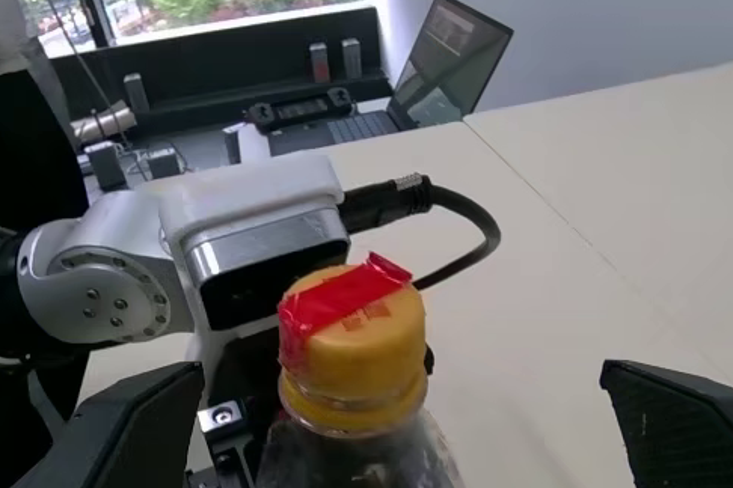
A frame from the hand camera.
The real width of the yellow cap is roughly 2.9cm.
